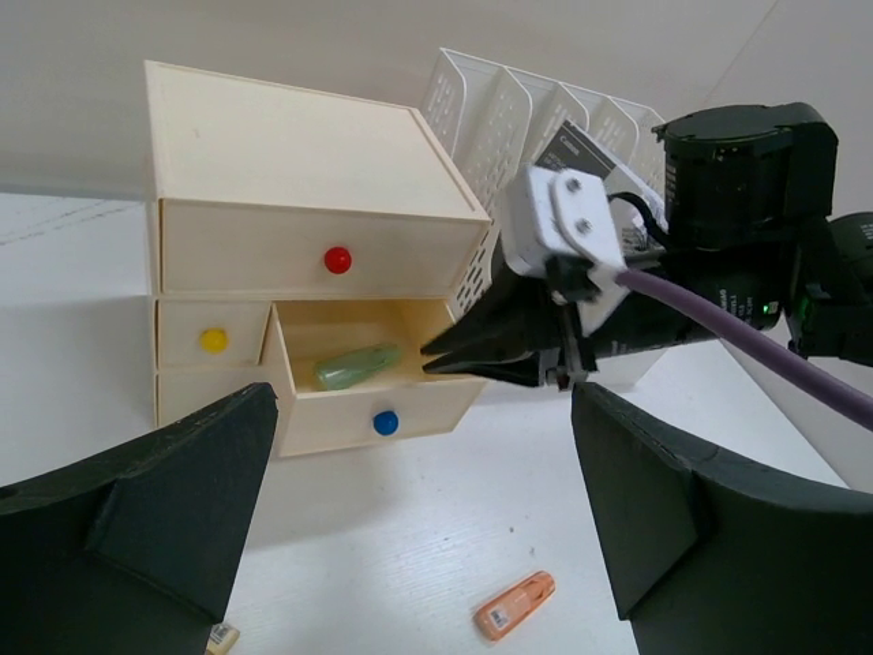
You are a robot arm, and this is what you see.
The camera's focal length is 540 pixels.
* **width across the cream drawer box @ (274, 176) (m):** 0.223
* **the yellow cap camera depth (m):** 0.387
